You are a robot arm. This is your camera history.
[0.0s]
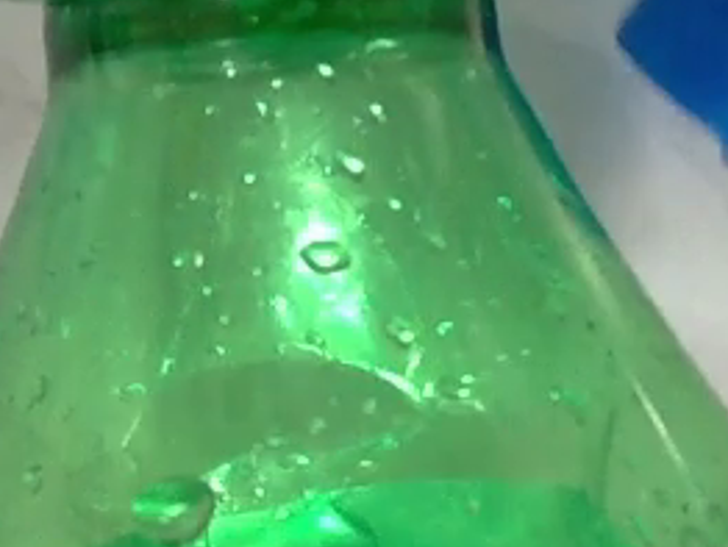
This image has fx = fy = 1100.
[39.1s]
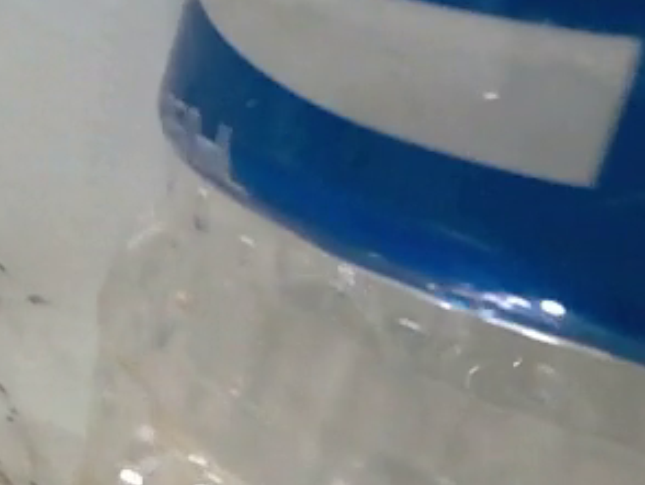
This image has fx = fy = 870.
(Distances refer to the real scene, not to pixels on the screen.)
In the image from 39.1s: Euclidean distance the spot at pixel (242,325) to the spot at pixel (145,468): 2.3 cm.
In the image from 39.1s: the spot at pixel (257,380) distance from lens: 10.4 cm.
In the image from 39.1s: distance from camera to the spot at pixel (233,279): 10.4 cm.
